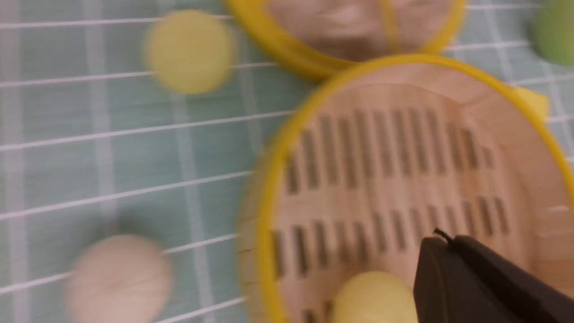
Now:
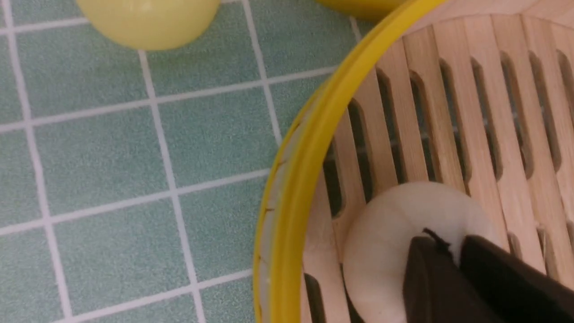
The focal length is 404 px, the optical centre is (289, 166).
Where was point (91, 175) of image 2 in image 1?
[141, 169]
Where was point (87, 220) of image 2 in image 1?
[137, 197]
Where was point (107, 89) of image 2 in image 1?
[153, 116]
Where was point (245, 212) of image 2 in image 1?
[237, 198]
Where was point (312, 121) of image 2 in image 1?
[284, 135]
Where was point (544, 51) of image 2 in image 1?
[420, 108]
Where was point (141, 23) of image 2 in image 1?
[183, 78]
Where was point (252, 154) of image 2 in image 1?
[243, 162]
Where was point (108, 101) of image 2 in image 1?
[154, 123]
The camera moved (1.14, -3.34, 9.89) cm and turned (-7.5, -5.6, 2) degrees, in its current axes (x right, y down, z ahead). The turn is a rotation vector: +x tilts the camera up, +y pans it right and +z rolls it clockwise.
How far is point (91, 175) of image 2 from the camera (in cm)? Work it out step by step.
Match in image 1: (141, 169)
Lens distortion: small
Corrected for the turn = (141, 169) rotated by (7.5, 5.6, -2) degrees = (183, 121)
Parallax in x = 183 - 91 = 92 px
Pixels from centre = 183 - 289 = -106 px
Depth = (focal length * move right - pixels from centre * move ahead) / parallax = (404 * 1.14 - (-106) * 9.89) / 92 = (460.56 - (-1048.34)) / 92 = 1508.9 / 92 = 16.4 cm
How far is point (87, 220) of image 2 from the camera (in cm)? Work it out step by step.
Match in image 1: (137, 197)
Lens distortion: small
Corrected for the turn = (137, 197) rotated by (7.5, 5.6, -2) degrees = (181, 148)
Parallax in x = 181 - 87 = 94 px
Pixels from centre = 181 - 289 = -108 px
Depth = (focal length * move right - pixels from centre * move ahead) / parallax = (404 * 1.14 - (-108) * 9.89) / 94 = (460.56 - (-1068.12)) / 94 = 1528.68 / 94 = 16.3 cm
